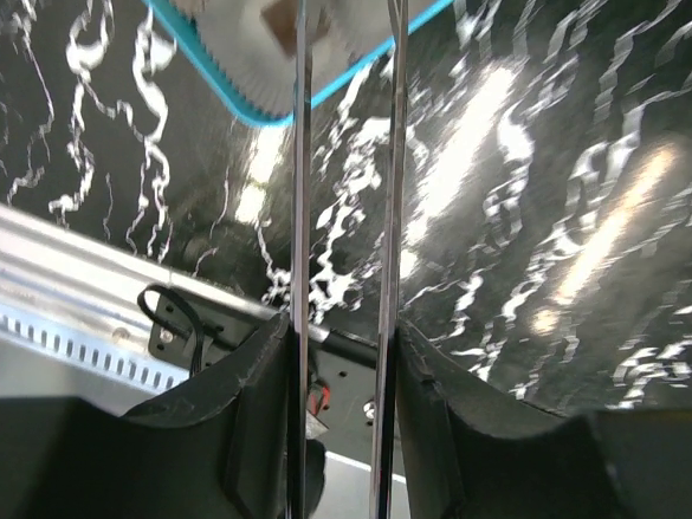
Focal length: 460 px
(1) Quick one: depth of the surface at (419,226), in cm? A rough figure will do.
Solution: Approximately 31cm
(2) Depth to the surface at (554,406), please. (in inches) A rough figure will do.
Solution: Approximately 14in
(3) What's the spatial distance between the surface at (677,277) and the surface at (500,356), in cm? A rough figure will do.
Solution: Approximately 13cm
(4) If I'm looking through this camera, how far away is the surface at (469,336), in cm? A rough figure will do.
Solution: Approximately 34cm
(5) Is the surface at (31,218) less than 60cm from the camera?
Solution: Yes
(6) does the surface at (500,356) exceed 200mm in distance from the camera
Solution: Yes
